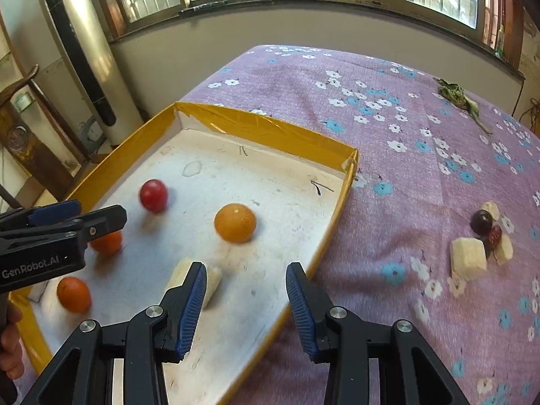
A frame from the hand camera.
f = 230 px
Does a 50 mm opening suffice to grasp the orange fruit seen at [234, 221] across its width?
Yes.

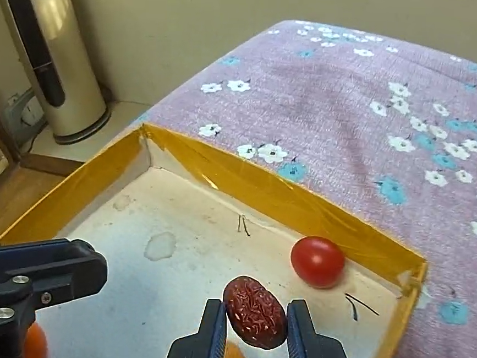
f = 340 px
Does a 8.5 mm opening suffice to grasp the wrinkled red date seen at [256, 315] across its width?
No.

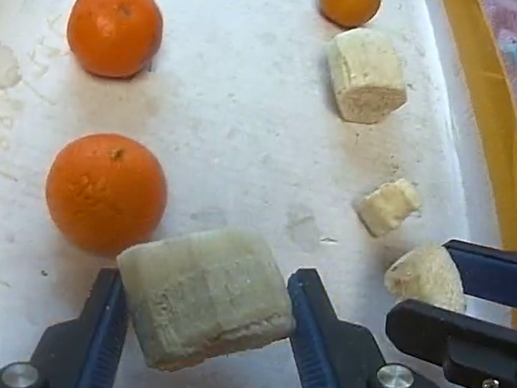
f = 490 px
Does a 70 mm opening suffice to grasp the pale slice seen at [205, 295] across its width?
Yes.

